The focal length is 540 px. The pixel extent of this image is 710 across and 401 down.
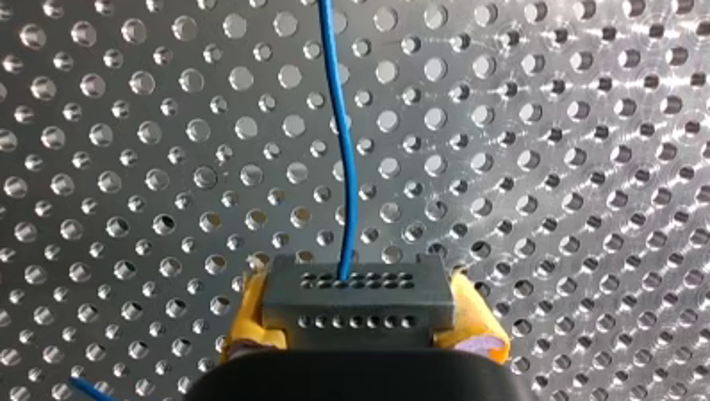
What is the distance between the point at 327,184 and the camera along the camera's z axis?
23.4cm

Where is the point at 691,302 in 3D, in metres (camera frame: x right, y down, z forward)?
(0.159, 0.048, 0.256)

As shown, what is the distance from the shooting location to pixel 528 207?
24.4 cm

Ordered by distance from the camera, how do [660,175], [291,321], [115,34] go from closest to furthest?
[291,321] < [115,34] < [660,175]

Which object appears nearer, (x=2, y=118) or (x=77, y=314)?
(x=2, y=118)

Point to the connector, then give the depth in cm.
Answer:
[357,300], 11.7 cm

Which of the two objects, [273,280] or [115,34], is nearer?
[273,280]

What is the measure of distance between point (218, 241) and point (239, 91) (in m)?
0.066

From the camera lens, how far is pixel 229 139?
0.228m

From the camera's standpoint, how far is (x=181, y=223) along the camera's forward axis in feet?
0.773

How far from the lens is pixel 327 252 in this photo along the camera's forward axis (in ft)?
0.794

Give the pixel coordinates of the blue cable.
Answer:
[346, 170]

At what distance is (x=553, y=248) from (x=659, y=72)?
86 millimetres

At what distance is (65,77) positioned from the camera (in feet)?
0.718

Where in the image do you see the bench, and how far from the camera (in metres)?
[591, 170], 0.238 metres

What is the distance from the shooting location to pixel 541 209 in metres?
0.241

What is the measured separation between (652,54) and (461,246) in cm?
11.2

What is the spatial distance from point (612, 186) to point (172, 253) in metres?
0.198

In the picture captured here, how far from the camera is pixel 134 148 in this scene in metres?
0.227

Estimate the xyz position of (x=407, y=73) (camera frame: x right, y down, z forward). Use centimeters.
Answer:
(2.2, -5.2, 22.5)
